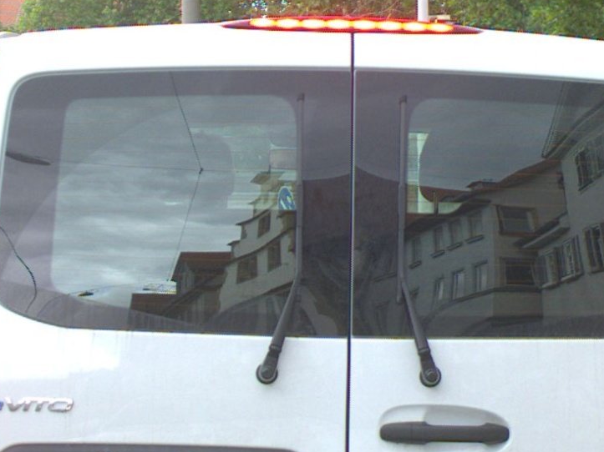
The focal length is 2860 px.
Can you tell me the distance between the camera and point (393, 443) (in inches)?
214

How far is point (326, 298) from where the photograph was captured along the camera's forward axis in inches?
213

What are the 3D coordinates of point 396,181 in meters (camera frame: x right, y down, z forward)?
(0.18, -0.08, 5.48)

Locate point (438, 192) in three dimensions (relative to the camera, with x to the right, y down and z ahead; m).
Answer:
(0.26, -0.06, 5.42)

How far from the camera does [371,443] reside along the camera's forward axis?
17.8 feet

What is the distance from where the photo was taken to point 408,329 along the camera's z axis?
5467 millimetres

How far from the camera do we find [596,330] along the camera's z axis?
5.51 meters

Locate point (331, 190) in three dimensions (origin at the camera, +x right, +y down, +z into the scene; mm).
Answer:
(55, -66, 5407)

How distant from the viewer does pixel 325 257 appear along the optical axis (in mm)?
5431

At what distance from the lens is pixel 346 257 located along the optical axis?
5.44 m

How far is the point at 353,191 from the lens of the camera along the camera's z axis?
5.43m

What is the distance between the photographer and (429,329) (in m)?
5.43
